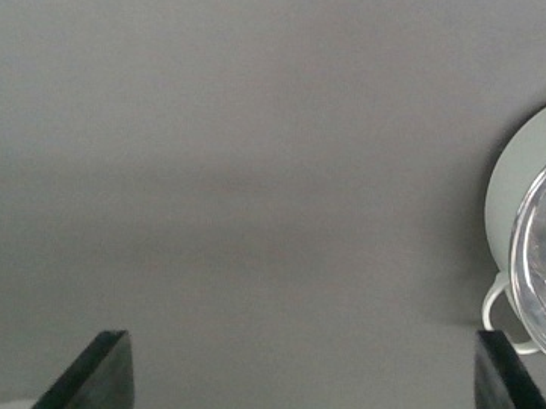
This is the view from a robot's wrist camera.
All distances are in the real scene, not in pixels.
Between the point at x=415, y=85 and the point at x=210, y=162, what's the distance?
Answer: 228 mm
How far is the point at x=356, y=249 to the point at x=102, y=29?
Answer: 349 mm
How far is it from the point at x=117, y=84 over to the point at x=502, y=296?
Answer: 453 mm
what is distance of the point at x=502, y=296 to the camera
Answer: 585 mm
